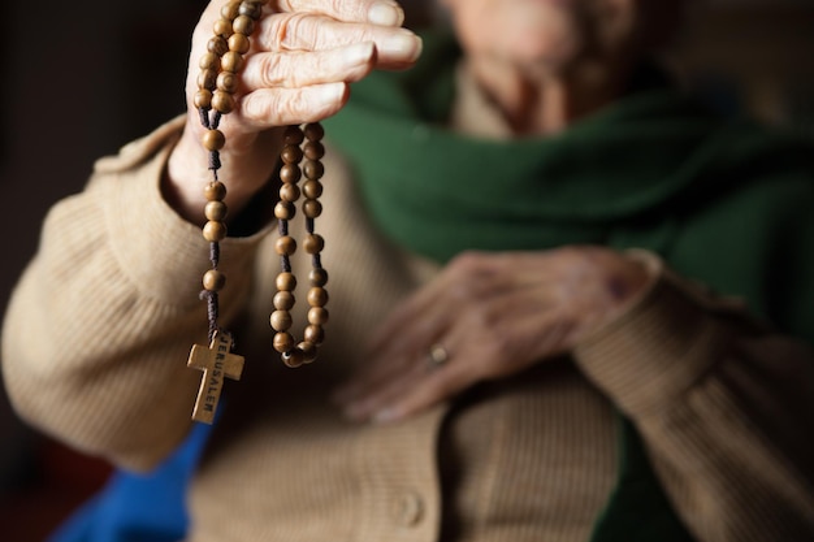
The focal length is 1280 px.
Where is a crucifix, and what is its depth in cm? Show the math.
Location: (213, 373)
Edges: (202, 421), (223, 333)
Span in the image = √((223 - 202)² + (421 - 333)²) = 90 px
Actual span ≈ 4.1 cm
Distance = focal length · actual span / span in the image = 1280 · 4.1 / 90 = 58.3 cm
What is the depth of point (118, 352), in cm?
73.6
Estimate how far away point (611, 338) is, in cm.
86.3
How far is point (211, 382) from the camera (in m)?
0.573
